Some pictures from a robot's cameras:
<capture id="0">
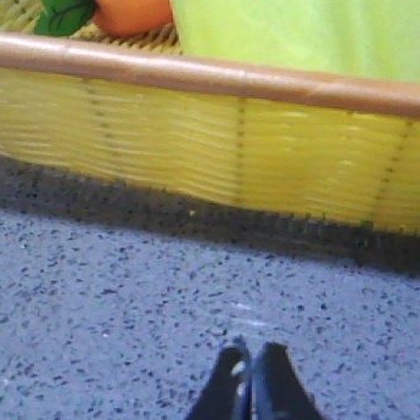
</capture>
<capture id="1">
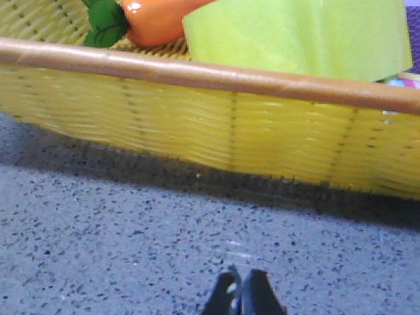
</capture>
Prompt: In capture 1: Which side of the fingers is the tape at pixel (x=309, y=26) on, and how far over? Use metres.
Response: Approximately 0.029 m to the right.

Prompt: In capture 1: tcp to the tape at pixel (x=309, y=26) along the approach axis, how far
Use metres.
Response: Around 0.091 m forward.

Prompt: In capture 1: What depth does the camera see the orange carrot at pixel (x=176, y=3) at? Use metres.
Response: Somewhere near 0.316 m.

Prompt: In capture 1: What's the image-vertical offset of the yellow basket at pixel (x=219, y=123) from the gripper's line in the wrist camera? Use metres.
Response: Offset is 0.031 m up.

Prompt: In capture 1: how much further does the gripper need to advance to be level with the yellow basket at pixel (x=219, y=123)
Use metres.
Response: About 0.083 m along the axis.

